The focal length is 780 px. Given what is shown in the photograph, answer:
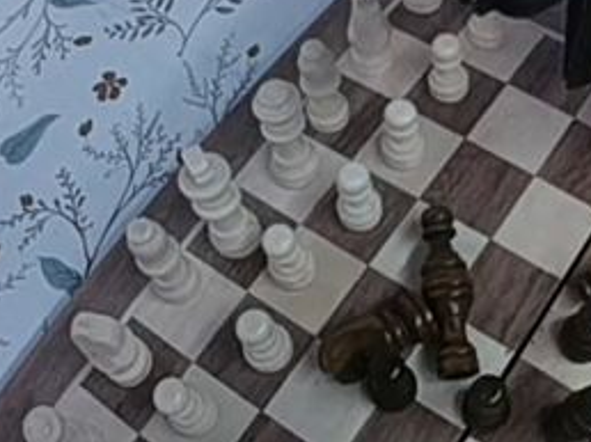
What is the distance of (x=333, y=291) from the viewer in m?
0.263

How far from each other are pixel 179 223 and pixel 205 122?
66 mm

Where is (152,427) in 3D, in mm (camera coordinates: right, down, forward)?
(-49, 68, 253)

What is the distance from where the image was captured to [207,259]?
10.93 inches

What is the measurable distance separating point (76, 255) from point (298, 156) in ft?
0.355

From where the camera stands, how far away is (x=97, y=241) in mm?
319

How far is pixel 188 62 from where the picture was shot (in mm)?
354

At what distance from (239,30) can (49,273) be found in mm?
139

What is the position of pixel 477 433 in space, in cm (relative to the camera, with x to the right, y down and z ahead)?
(5.6, 6.6, 23.2)

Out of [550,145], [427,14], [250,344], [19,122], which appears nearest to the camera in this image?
[250,344]

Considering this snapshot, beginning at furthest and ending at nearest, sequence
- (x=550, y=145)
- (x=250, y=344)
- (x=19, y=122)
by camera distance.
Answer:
1. (x=19, y=122)
2. (x=550, y=145)
3. (x=250, y=344)

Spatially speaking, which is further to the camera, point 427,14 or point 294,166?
point 427,14

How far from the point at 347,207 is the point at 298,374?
59 mm

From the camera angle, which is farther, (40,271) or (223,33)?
(223,33)

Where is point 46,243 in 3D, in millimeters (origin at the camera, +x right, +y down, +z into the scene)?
(-106, 8, 323)

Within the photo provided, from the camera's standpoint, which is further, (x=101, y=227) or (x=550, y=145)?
(x=101, y=227)

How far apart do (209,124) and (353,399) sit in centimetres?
14.5

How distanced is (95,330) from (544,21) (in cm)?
21.0

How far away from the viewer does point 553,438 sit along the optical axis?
0.223m

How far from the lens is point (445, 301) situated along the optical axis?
0.239 metres

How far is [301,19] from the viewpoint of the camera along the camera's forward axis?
13.98 inches

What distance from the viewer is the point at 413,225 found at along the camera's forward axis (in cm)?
26.9

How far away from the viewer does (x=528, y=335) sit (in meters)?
0.244
